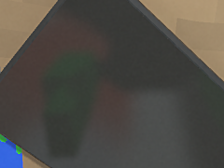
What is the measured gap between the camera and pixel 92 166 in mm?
124

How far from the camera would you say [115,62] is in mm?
109

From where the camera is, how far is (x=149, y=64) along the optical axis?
10.8 centimetres

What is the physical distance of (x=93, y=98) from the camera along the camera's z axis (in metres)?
0.114

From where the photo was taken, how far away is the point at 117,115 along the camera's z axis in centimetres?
11.5

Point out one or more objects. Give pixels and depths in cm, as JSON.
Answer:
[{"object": "phone", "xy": [146, 129], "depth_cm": 11.6}]

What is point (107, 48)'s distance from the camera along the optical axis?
108 millimetres

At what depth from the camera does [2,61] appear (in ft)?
0.400
